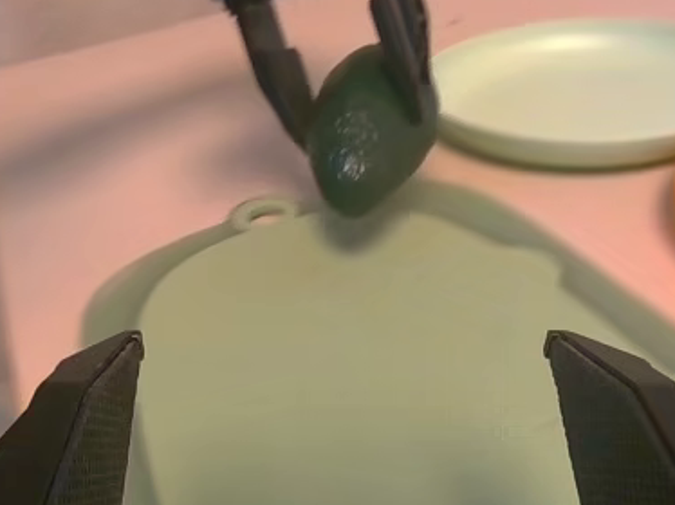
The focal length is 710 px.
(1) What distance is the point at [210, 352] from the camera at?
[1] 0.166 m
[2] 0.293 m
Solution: [2] 0.293 m
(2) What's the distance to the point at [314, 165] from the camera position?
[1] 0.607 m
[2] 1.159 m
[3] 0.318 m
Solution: [3] 0.318 m
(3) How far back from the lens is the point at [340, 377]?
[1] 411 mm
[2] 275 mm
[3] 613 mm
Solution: [2] 275 mm
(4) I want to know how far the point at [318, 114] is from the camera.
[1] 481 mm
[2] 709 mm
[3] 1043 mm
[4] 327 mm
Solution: [4] 327 mm
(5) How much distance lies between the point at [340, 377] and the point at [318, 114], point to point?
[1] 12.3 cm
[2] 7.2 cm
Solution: [1] 12.3 cm
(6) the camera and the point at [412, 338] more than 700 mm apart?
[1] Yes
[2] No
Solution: [2] No
